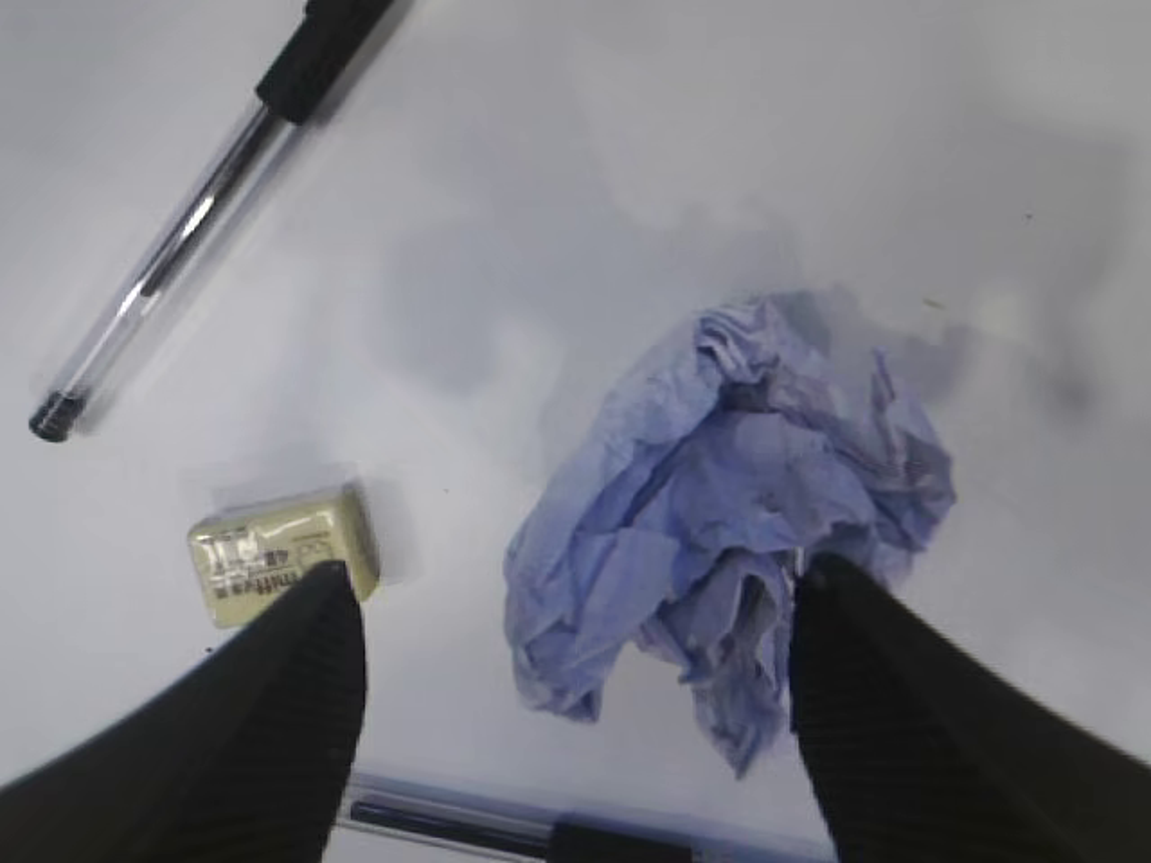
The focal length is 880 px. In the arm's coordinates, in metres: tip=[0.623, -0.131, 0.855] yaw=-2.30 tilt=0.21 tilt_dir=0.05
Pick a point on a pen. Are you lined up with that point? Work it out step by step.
Pen: at (333, 31)
Going straight down, the gripper lands at: (577, 564)
Gap right in the image ≈ -0.051 m
Gap up in the image ≈ 0.077 m
Image right, in the arm's axes = (cos(yaw), sin(yaw)) = (cos(-2.30), sin(-2.30)) = (-0.666, -0.746)
Image up, in the arm's axes = (-sin(yaw), cos(yaw)) = (0.746, -0.666)
Move = gap right × image right + gap up × image up = -0.051 × (-0.666, -0.746) + 0.077 × (0.746, -0.666) = (0.091, -0.013) m
New position = tip + move = (0.623, -0.131) + (0.091, -0.013) = (0.714, -0.144) m
Length of the move = √(0.091² + (-0.013)²) = 0.092 m
Lined up (within 0.02 m)? 0.092 ≥ 0.02, so no
